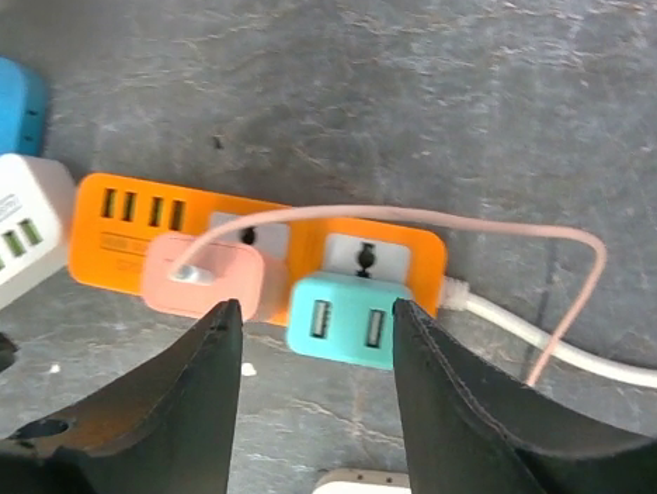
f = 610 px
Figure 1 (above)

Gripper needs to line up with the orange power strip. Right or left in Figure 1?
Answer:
left
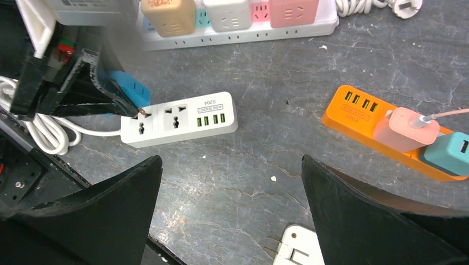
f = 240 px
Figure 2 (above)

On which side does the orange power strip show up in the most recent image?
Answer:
right
